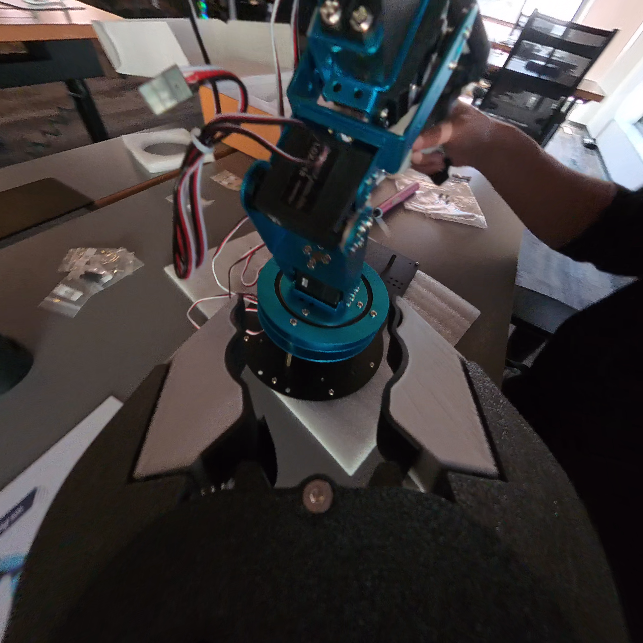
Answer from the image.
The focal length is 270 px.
Q1. Nearer to camera: point column 168, row 360, or point column 500, row 16?
A1. Point column 168, row 360

Q2. Please tell me the depth of point column 50, row 54 as seen from the camera. [cm]
A2. 81.7 centimetres

Q3. How much further away from here is point column 547, row 266 than point column 459, row 164 (cm)?
A3. 142.7 centimetres

